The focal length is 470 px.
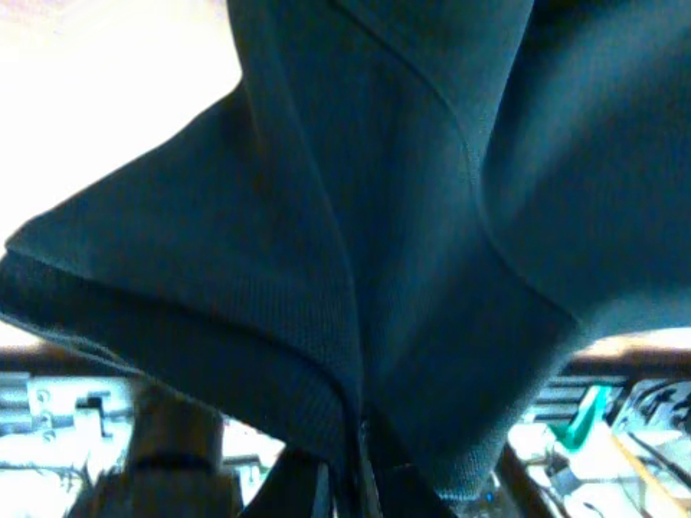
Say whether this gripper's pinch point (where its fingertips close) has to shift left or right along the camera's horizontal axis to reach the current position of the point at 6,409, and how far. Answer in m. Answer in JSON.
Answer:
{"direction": "left", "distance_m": 0.237}

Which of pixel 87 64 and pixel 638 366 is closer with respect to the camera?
pixel 87 64

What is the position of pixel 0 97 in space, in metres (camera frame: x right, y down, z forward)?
(-0.191, -0.090, 0.256)

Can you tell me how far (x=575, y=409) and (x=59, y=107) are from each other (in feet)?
1.599

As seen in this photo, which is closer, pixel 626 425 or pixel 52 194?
pixel 52 194

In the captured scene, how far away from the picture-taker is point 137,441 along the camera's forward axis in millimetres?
304

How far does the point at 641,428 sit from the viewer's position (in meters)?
0.472

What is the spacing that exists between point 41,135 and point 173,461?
21.1 cm

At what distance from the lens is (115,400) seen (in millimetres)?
328

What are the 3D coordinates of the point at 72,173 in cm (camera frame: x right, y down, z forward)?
(-16.5, -5.2, 28.1)

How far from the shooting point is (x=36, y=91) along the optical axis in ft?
0.845

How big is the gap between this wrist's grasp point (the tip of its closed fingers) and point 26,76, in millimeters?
271

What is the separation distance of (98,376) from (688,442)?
0.567m

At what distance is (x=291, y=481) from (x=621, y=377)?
0.472 meters

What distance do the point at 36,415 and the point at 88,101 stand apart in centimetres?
21.9

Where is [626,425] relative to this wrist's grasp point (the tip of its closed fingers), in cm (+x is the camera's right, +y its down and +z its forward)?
(28.4, 13.3, 37.1)

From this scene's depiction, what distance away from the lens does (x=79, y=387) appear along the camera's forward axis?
320mm

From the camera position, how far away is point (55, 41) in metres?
0.249

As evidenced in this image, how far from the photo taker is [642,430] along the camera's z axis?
0.475 meters

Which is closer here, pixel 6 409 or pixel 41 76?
pixel 41 76

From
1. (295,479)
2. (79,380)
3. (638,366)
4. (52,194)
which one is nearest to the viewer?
(295,479)

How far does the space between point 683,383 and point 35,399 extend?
0.556 metres

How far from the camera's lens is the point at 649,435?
0.481 m

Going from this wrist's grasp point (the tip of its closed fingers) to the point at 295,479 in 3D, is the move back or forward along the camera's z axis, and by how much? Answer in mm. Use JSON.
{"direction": "back", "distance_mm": 33}

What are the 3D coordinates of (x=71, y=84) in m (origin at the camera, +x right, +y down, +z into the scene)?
(-0.154, -0.098, 0.259)

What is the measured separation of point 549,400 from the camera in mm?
438

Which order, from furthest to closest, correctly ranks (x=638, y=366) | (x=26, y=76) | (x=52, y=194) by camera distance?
1. (x=638, y=366)
2. (x=52, y=194)
3. (x=26, y=76)
